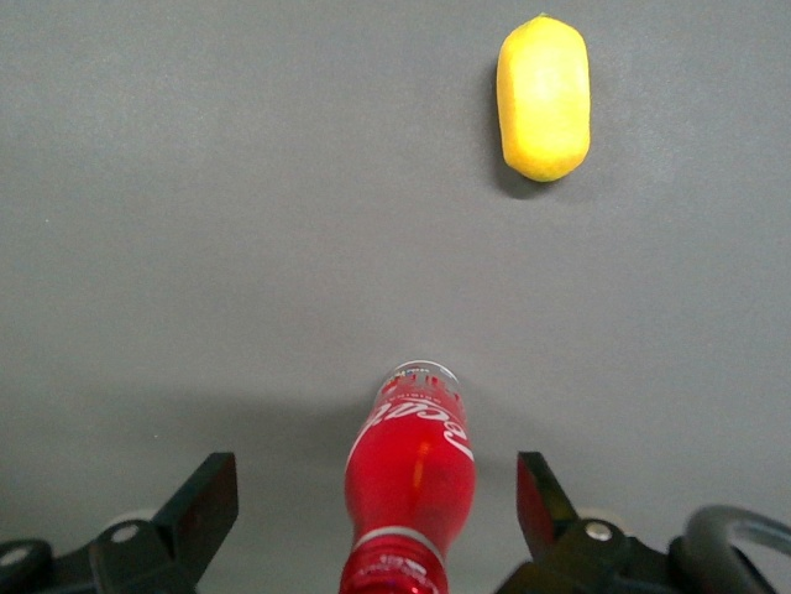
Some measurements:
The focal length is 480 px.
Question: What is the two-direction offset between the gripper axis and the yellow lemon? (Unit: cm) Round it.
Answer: You'd go 8 centimeters to the right and 14 centimeters up.

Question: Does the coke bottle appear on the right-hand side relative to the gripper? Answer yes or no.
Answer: Yes

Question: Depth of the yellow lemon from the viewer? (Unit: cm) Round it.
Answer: Somewhere near 24 centimeters.

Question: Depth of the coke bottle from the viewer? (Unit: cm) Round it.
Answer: Estimated at 15 centimeters.

